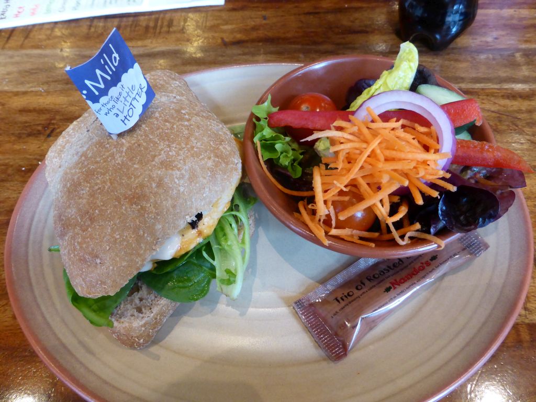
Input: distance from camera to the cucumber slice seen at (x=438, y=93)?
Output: 255 millimeters.
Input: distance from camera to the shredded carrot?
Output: 209 millimeters.
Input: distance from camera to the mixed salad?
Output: 207 millimeters.
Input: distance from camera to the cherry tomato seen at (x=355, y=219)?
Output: 221 millimeters.
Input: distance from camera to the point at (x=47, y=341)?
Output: 220 millimeters.
